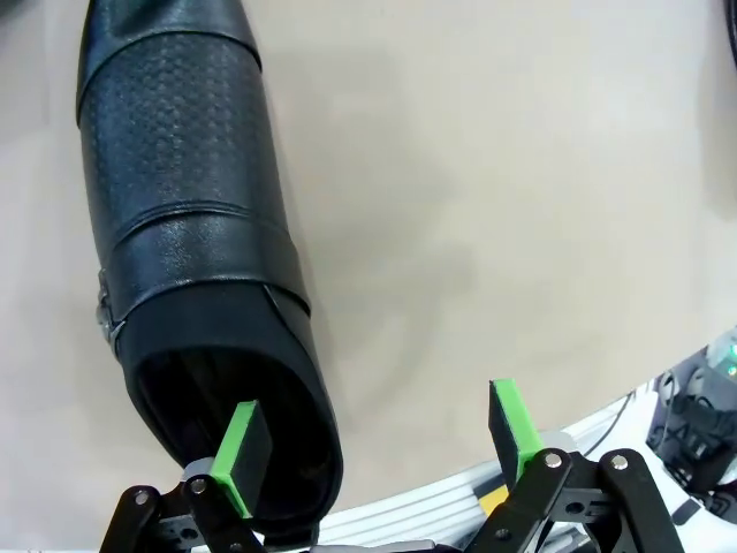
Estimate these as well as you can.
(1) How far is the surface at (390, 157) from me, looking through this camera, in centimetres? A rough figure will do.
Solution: ~20 centimetres
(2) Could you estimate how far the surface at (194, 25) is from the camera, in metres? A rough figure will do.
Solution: ~0.13 metres
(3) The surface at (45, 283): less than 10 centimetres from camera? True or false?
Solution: false
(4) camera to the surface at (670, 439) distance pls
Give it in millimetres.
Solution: ~1918 millimetres
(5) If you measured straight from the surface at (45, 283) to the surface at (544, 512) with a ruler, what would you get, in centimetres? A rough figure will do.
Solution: ~24 centimetres
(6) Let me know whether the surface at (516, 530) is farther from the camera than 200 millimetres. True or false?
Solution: false
